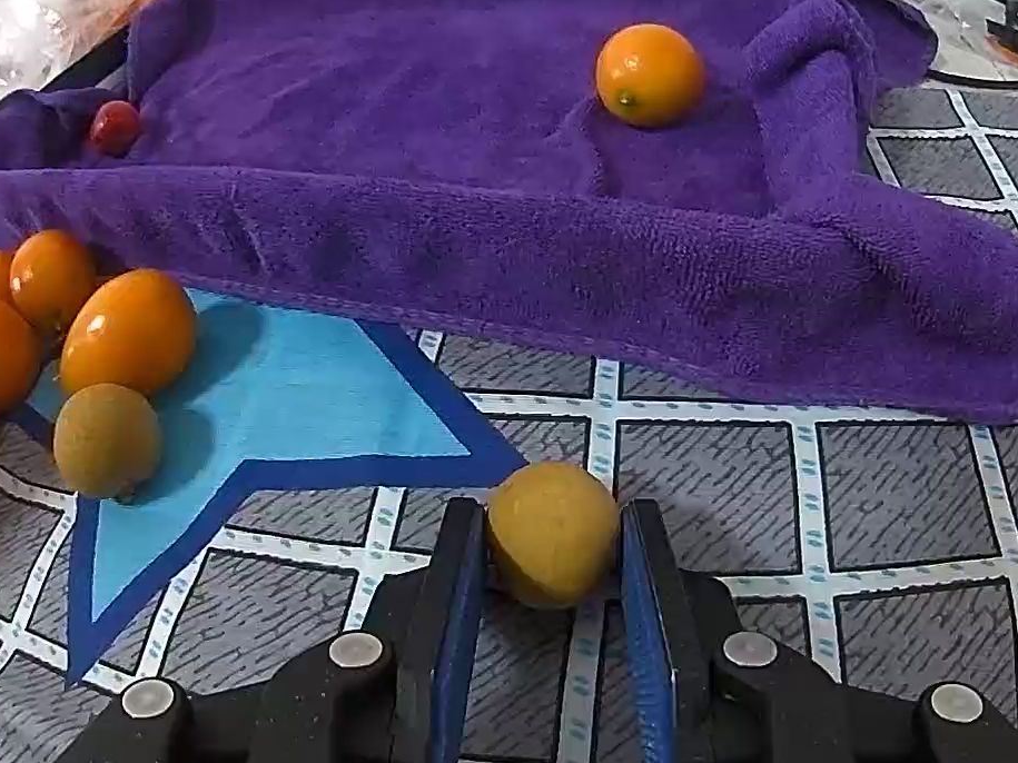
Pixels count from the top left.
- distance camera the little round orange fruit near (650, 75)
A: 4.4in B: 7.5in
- B: 7.5in
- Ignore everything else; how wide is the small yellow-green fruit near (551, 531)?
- 0.8in.
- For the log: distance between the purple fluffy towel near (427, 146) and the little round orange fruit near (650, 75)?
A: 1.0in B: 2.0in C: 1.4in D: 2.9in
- D: 2.9in
